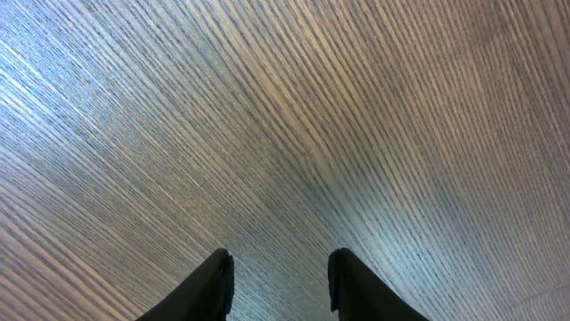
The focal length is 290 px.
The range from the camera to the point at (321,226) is 14.8 centimetres.
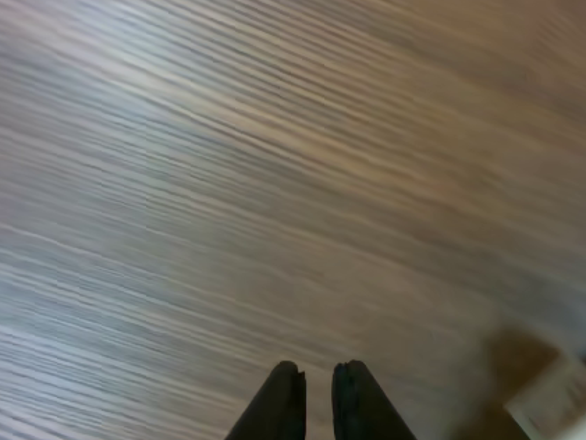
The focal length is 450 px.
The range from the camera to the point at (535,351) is 15.5 centimetres.
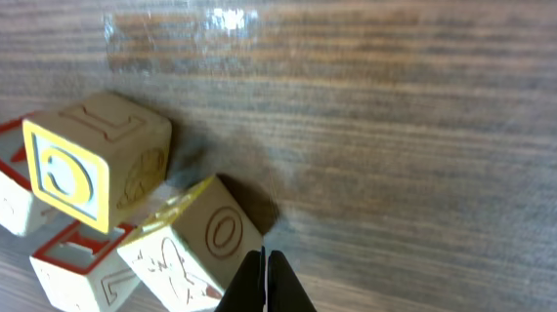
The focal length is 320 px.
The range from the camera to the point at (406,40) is 7.5 centimetres.
